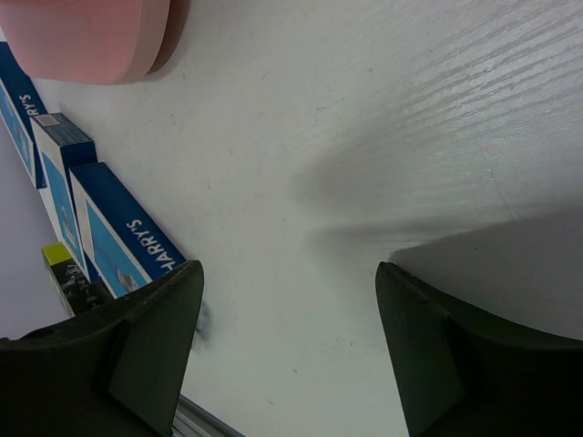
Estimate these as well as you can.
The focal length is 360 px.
How far is it from the surface at [243, 279] over to the surface at [84, 145] (cm)? Number only. 26.2
Estimate depth: the surface at [243, 279]. In cm, please. Number only. 23.8
Given the surface at [311, 335] and the surface at [440, 298], return the one farther from the camera. surface at [311, 335]
Estimate the camera's range to the surface at [177, 257]. In cm, please. Number only. 29.5
quick q: the surface at [400, 202] under 32 centimeters from the cam? Yes or no? Yes
